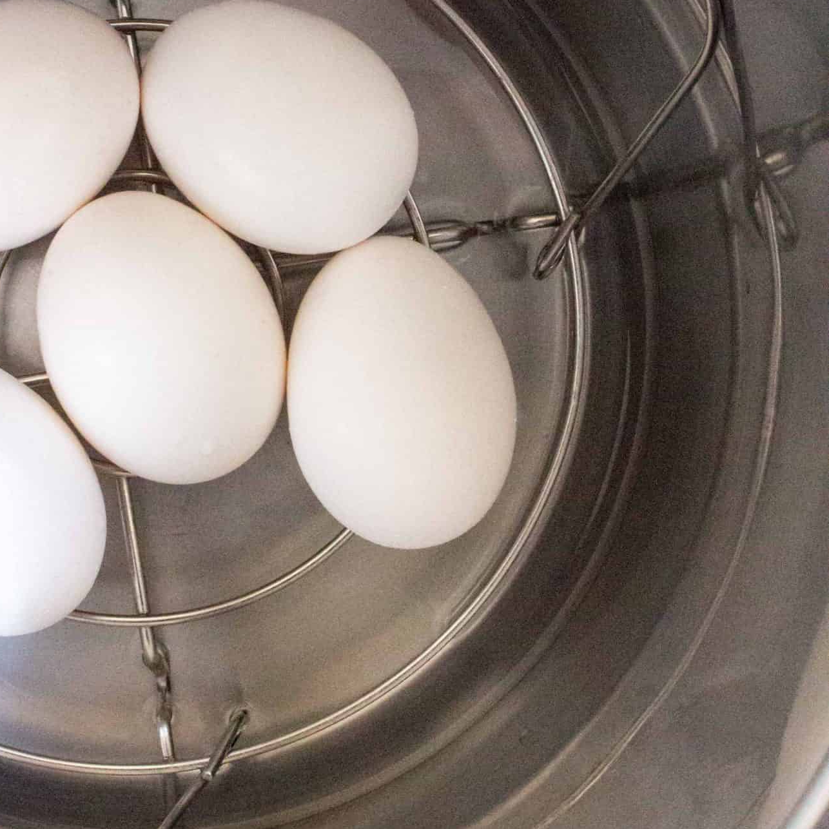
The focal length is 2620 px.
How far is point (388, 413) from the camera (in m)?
0.47
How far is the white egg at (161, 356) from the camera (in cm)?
46.8
